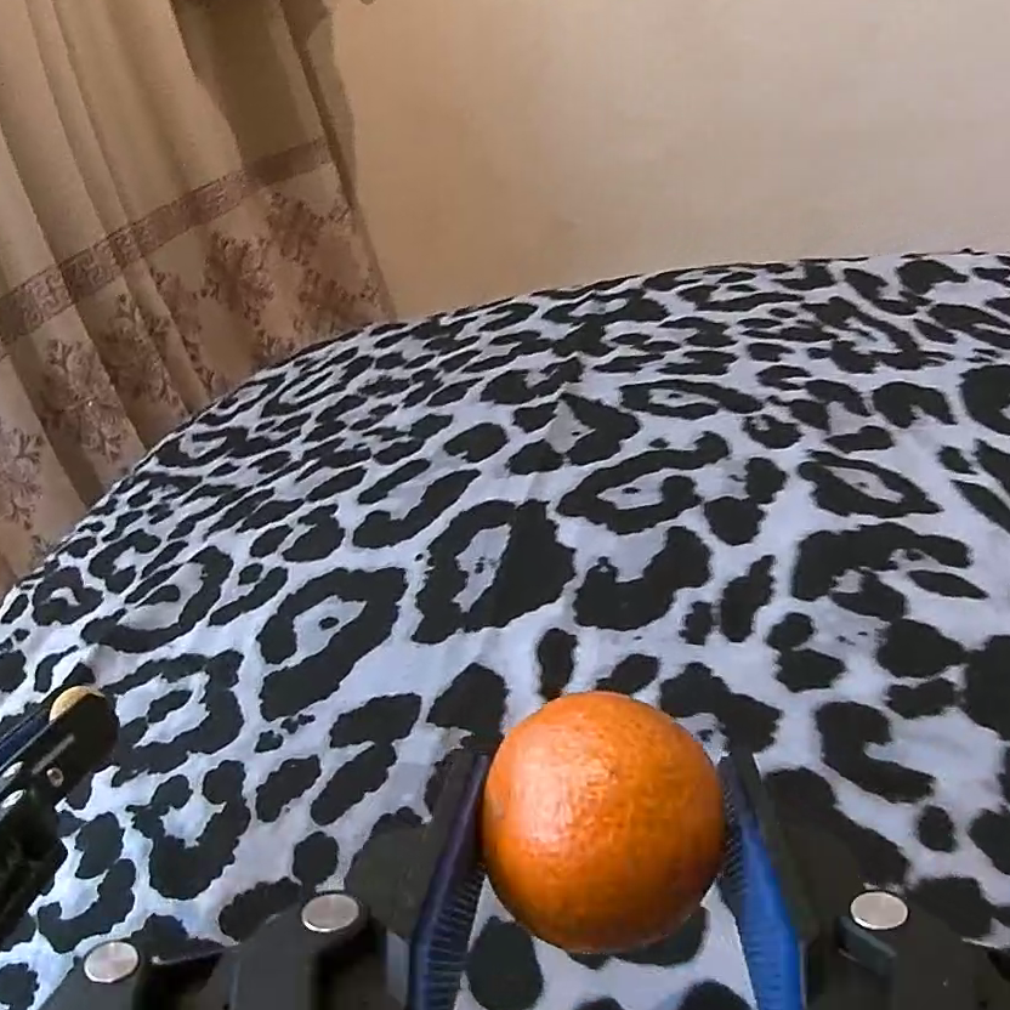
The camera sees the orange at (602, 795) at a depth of 9 cm.
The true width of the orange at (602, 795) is 3 cm.
